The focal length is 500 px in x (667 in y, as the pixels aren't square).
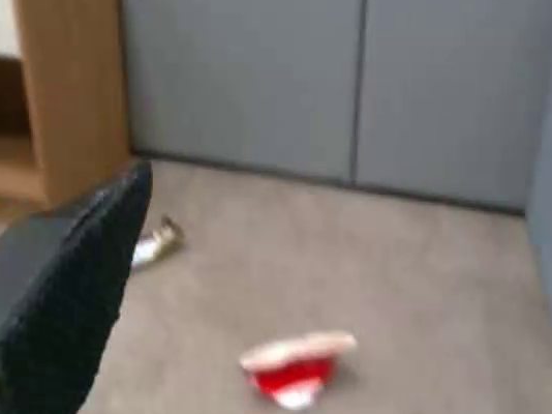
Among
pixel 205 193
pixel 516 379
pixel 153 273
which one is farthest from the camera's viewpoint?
pixel 205 193

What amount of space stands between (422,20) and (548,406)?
2.054ft

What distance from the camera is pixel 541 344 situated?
32.97 inches

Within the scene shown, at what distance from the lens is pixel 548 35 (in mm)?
981

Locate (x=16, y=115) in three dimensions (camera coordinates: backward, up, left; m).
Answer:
(-1.349, 0.179, 0.663)

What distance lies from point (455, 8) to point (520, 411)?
619 mm

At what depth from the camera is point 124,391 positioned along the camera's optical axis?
773 mm

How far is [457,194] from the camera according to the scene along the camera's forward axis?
3.839ft

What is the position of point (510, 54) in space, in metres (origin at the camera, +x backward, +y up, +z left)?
(-1.018, 0.245, -0.502)

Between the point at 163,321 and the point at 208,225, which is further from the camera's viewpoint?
the point at 208,225

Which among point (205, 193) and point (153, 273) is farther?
point (205, 193)

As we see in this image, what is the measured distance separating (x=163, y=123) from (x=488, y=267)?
0.842 meters

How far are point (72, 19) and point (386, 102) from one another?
2.238ft

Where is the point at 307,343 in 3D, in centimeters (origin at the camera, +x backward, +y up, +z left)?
(-77.7, -15.5, -5.0)

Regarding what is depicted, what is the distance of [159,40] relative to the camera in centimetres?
125.8

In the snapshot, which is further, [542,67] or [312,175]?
[312,175]

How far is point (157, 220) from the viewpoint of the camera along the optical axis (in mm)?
1110

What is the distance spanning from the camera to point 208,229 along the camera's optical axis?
1.093m

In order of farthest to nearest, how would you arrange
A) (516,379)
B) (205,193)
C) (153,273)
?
(205,193)
(153,273)
(516,379)

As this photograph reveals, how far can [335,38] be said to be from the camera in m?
1.124

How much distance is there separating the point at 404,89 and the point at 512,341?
480 millimetres

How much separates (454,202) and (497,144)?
14.7cm

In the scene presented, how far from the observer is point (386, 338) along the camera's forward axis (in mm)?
853
